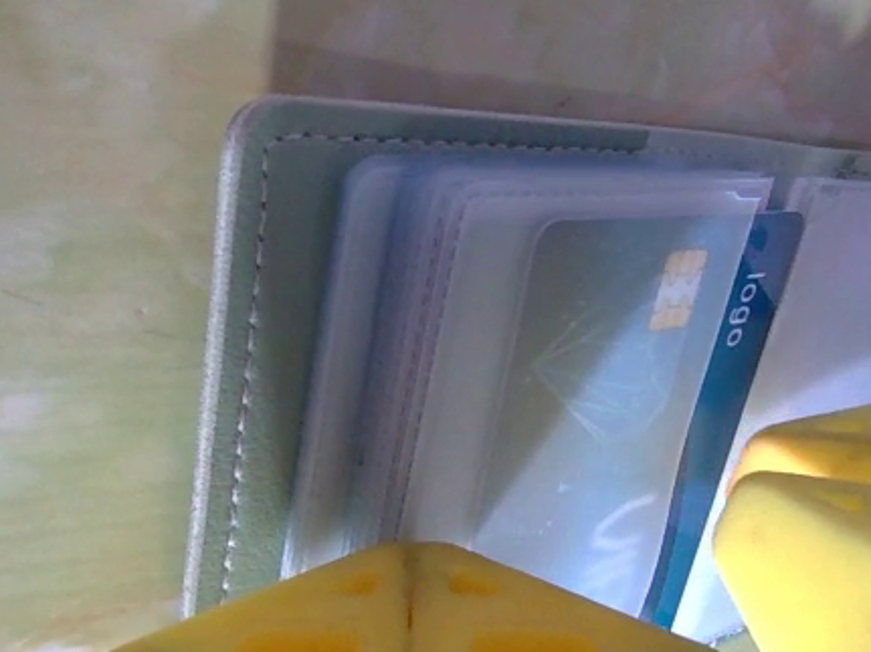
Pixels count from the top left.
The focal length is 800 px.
Copying the photo's arrangement of the wallet at (508,336) and the blue credit card at (777,231) onto a shelf, which side would the wallet at (508,336) occupy, left or right? Answer: Left.
If y coordinates were measured upward from the bottom edge of the photo, which of the blue credit card at (777,231) or the wallet at (508,336) would have the larger y? Answer: The blue credit card.
Turned upside down by a half turn, would the image show the card holder at (292,156) in its right half? Answer: Yes.
If air were blown at the card holder at (292,156) from the photo's middle outward, which way would the card holder at (292,156) be pushed, left or right? Answer: Left.
Scanning this photo from bottom to top, which of the blue credit card at (777,231) or the wallet at (508,336) do you reach last? Answer: The blue credit card.
Were the blue credit card at (777,231) exchanged with an item placed at the very middle of the picture, in which direction, left or right, would the blue credit card at (777,231) be carried? Answer: Left.
